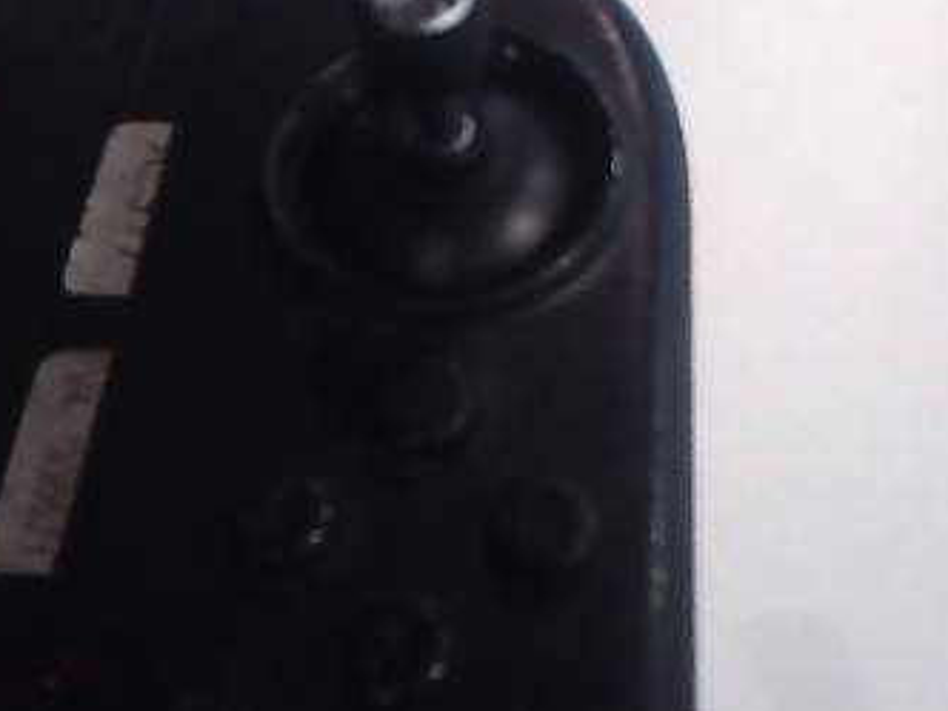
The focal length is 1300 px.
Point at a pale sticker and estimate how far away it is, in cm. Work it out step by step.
Location: (32, 515)
Endpoints: (16, 575), (75, 349)
Size in the image = √((75 - 16)² + (575 - 349)²) = 234 px
Actual size ≈ 1.9 cm
Depth = focal length × actual size / size in the image = 1300 × 1.9 / 234 = 10.6 cm
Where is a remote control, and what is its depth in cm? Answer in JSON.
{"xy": [147, 381], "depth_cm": 9.8}
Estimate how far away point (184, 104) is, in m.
0.123
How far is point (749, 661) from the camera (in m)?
0.121
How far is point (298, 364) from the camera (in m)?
0.095
